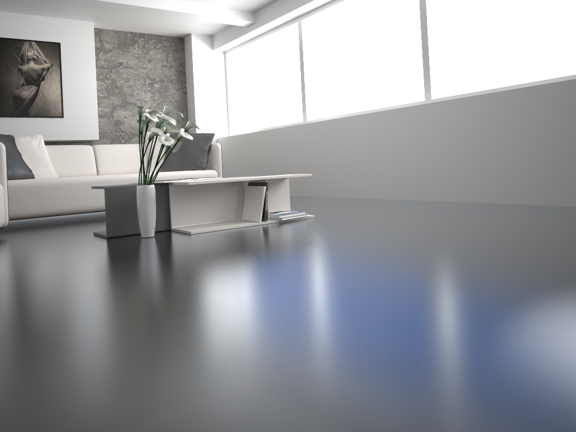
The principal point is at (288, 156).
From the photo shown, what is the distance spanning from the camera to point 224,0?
623 centimetres

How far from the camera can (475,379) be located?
85 cm

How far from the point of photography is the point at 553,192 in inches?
138

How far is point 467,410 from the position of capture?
0.75 meters

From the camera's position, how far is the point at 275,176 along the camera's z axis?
3.37 meters

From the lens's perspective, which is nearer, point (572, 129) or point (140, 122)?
point (140, 122)

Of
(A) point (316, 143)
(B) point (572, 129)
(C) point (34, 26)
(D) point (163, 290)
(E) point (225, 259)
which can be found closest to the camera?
(D) point (163, 290)

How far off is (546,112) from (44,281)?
10.9 feet

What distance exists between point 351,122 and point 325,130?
1.42 feet

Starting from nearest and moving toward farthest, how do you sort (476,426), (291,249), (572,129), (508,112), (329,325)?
(476,426)
(329,325)
(291,249)
(572,129)
(508,112)

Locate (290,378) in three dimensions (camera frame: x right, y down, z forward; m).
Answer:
(0.00, 0.40, 0.90)

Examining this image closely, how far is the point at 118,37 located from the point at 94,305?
6.52m

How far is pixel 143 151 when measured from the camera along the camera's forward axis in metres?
2.89

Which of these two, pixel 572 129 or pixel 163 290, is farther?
pixel 572 129

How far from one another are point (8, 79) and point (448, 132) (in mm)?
5316

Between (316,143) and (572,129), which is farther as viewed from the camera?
(316,143)

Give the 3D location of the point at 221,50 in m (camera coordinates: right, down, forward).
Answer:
(-1.05, -1.69, 7.86)

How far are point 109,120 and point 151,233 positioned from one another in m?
4.69

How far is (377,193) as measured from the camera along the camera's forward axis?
4.96 meters

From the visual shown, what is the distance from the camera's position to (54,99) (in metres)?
6.51

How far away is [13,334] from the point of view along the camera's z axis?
123 centimetres

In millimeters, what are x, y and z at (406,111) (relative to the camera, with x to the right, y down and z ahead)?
(1103, -418, 4614)

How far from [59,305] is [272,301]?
2.14 feet
